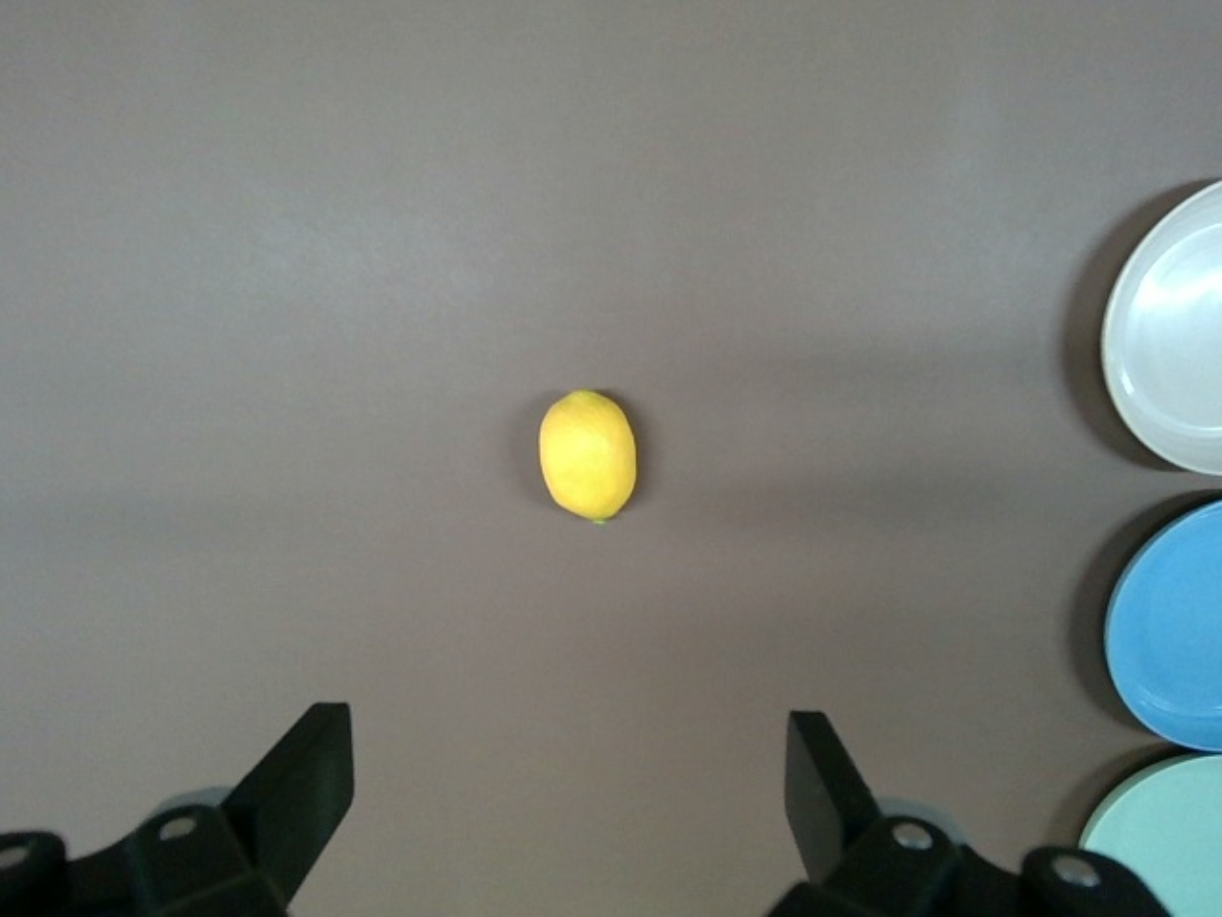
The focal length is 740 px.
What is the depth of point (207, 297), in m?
0.499
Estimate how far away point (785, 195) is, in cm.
48.6
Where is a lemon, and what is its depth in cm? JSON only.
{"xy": [587, 444], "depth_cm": 46.0}
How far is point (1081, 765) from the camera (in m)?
0.572
